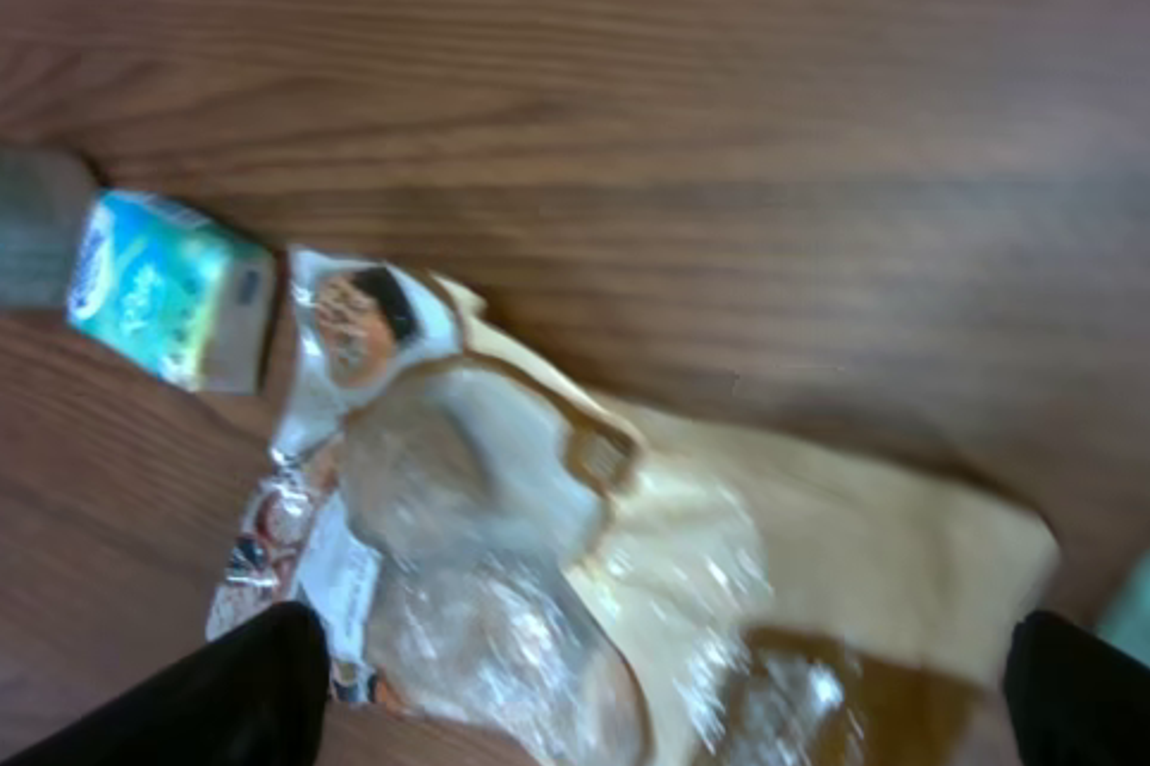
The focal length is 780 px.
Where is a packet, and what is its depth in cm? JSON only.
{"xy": [705, 602], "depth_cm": 18.8}
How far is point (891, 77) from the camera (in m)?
0.191
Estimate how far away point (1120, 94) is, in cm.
17.2
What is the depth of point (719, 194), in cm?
21.0
